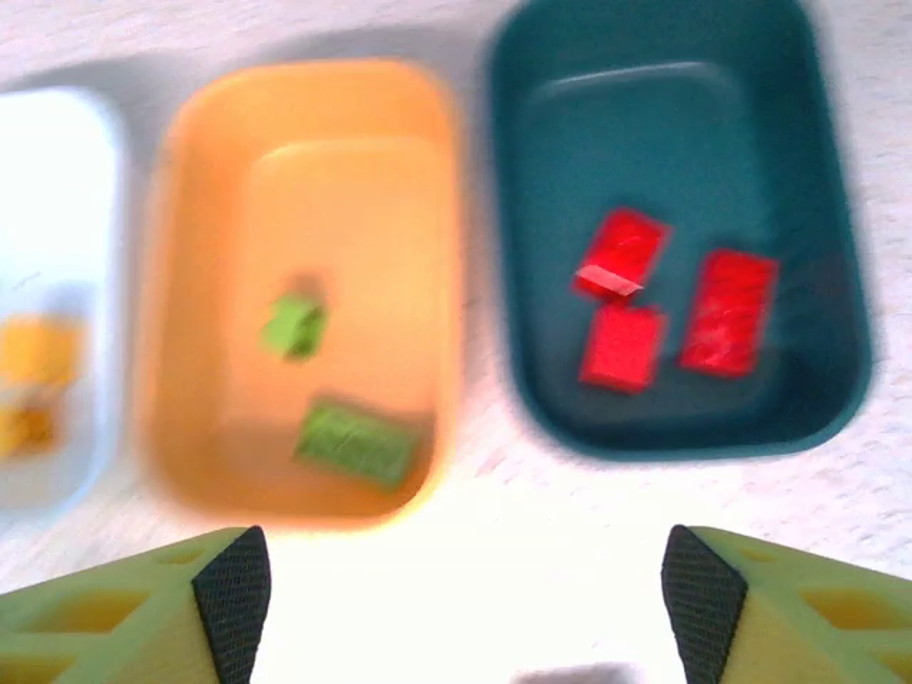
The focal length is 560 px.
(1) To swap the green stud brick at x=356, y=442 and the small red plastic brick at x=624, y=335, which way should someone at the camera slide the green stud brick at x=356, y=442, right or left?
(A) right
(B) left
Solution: A
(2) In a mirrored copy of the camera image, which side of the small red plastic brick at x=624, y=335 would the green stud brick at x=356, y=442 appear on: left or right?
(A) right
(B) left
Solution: A
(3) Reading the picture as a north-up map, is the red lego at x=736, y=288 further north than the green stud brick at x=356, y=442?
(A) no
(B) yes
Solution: B
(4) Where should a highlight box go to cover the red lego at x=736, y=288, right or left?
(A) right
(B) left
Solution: A
